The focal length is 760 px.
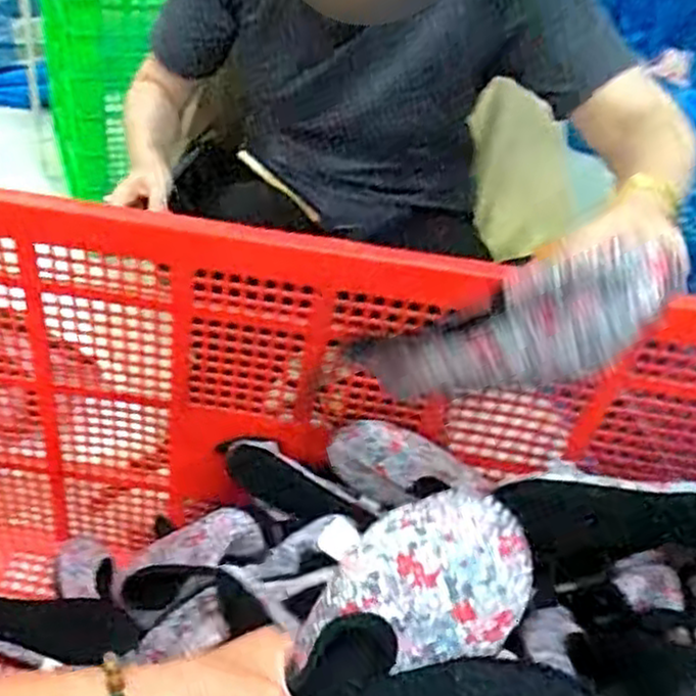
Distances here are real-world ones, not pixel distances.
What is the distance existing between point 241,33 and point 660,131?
0.51 metres

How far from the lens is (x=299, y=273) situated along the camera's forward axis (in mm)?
728

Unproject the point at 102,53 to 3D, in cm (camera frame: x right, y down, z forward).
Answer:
(-42.6, -50.5, 134.1)

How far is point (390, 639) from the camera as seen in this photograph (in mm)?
419

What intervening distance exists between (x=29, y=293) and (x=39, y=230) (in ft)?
0.28

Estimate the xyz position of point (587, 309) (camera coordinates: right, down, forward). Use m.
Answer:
(0.139, -0.021, 0.476)

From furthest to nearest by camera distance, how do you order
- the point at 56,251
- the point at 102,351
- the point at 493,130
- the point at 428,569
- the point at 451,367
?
the point at 493,130 → the point at 102,351 → the point at 56,251 → the point at 451,367 → the point at 428,569

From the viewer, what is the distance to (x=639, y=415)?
840mm

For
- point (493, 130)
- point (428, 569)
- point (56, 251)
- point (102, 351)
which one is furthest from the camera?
point (493, 130)

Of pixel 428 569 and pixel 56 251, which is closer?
pixel 428 569

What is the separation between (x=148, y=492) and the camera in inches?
36.80

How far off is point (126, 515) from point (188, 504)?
0.306 ft

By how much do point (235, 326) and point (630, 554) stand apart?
493 mm

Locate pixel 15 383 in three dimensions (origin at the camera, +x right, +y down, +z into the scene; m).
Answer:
(-0.386, 0.040, 0.851)

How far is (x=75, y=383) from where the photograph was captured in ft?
2.81

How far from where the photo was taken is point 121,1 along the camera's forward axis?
49.85 inches

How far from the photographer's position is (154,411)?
0.87m

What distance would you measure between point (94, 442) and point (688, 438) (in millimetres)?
671

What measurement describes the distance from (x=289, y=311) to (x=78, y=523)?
0.45 m

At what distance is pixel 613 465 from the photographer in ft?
2.89

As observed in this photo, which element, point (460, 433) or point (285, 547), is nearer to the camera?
point (285, 547)

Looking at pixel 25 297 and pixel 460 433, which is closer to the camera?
pixel 25 297

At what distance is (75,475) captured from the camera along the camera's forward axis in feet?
3.05
